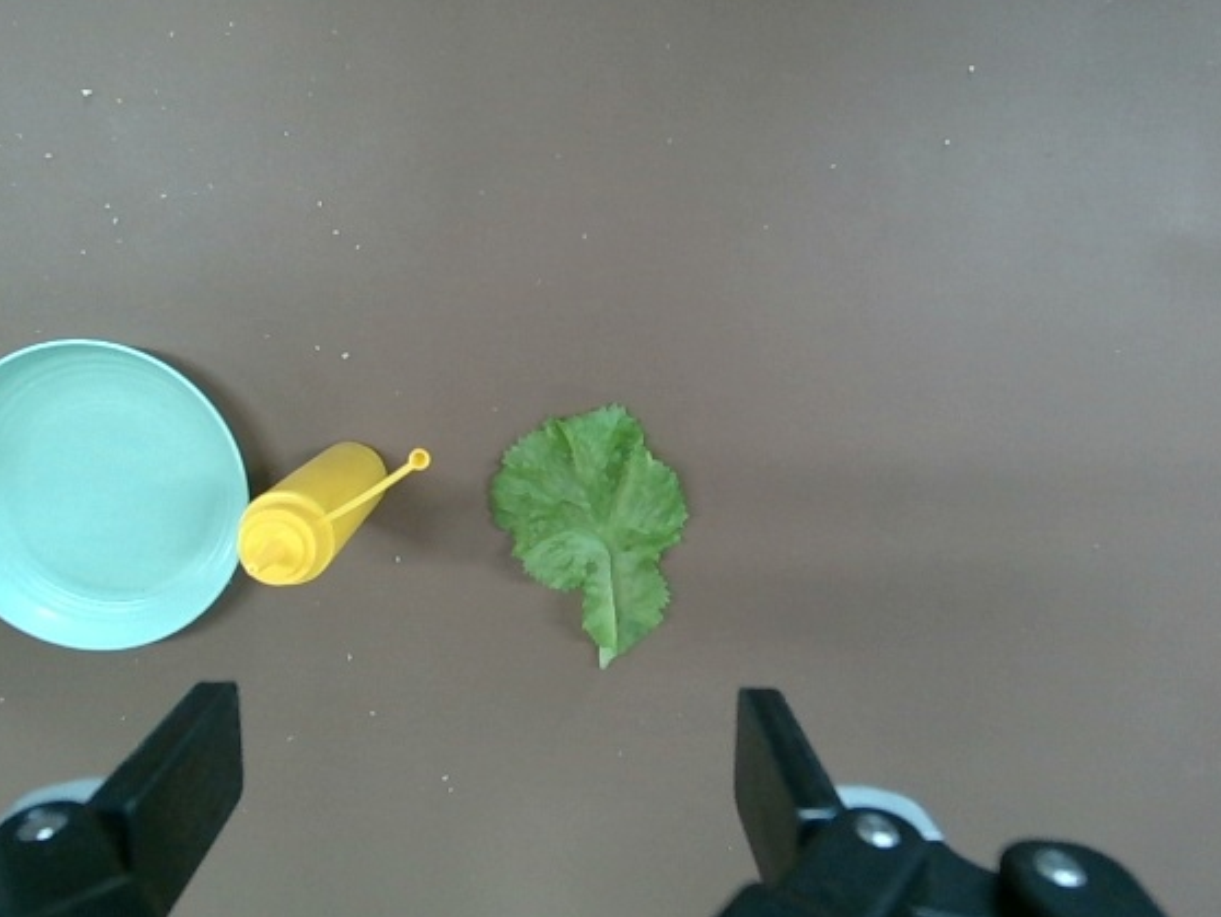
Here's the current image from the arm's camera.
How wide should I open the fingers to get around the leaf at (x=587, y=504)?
11.0 centimeters
